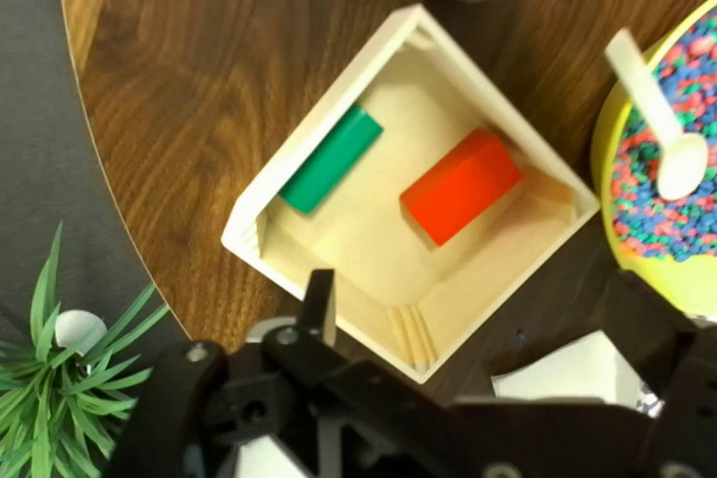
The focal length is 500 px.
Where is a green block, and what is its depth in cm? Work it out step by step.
Pixel: (331, 158)
Endpoints: (292, 207), (370, 115)
Span in the image = sqrt((370 - 292)^2 + (207 - 115)^2) = 121 px
Actual span: about 6.1 cm
Distance = focal length * actual span / span in the image = 500 * 6.1 / 121 = 25.2 cm
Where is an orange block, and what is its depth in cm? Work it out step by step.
Pixel: (462, 186)
Endpoints: (417, 225), (506, 148)
Span in the image = sqrt((506 - 417)^2 + (225 - 148)^2) = 118 px
Actual span: about 6.3 cm
Distance = focal length * actual span / span in the image = 500 * 6.3 / 118 = 26.7 cm
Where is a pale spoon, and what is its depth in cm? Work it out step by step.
Pixel: (682, 164)
Endpoints: (632, 35), (691, 192)
Span in the image = sqrt((691 - 632)^2 + (192 - 35)^2) = 168 px
Actual span: about 9.7 cm
Distance = focal length * actual span / span in the image = 500 * 9.7 / 168 = 28.9 cm
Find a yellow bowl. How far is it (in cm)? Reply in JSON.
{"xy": [706, 279], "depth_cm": 29.6}
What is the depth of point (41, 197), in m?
0.861
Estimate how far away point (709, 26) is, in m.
0.240
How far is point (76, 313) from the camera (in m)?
0.933
